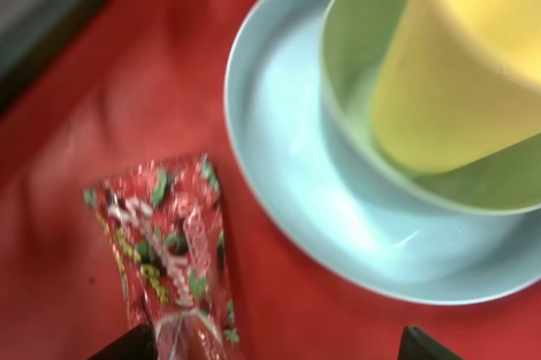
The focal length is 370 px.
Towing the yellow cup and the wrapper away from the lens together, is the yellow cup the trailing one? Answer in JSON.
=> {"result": "yes"}
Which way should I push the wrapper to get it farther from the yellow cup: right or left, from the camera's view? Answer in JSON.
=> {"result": "left"}
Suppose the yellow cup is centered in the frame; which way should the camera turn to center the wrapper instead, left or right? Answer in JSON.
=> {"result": "left"}
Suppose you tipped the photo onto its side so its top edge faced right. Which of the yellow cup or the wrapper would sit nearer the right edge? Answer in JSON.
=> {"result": "the yellow cup"}
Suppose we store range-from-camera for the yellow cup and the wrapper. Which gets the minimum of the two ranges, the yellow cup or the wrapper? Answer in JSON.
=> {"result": "the yellow cup"}
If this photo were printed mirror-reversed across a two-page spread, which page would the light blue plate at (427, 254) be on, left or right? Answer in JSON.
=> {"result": "left"}
